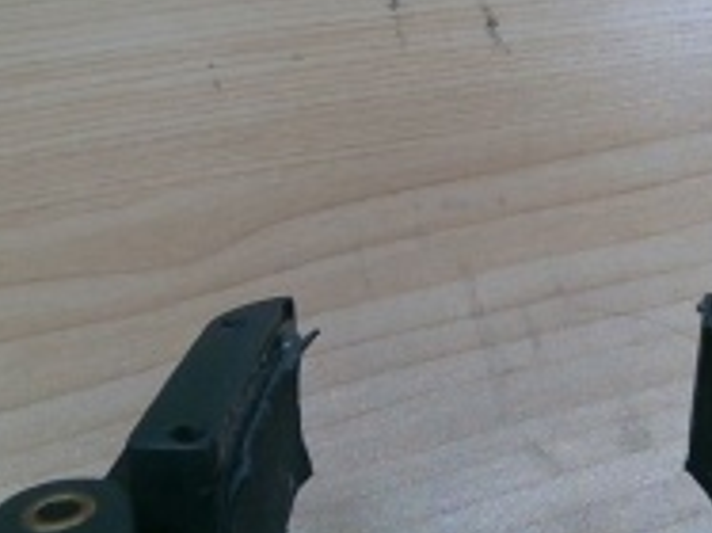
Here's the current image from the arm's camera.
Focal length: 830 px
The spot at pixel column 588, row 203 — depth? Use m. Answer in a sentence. The spot at pixel column 588, row 203 appears at a camera distance of 0.164 m.
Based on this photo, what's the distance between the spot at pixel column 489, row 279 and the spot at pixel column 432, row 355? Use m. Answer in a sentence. In the real scene, the spot at pixel column 489, row 279 and the spot at pixel column 432, row 355 are separated by 0.020 m, point to point.
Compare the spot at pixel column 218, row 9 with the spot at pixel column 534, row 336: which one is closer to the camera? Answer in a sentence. The spot at pixel column 218, row 9 and the spot at pixel column 534, row 336 differ in depth, and the closer of them is the spot at pixel column 534, row 336.
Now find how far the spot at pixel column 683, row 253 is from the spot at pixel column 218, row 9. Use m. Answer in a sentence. The 3D distance between the spot at pixel column 218, row 9 and the spot at pixel column 683, row 253 comes to 0.120 m.
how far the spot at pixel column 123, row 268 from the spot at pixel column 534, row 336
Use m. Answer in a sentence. As the crow flies, the spot at pixel column 123, row 268 to the spot at pixel column 534, row 336 is 0.080 m.
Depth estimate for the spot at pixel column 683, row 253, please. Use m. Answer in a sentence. The distance between the lens and the spot at pixel column 683, row 253 is 0.157 m.
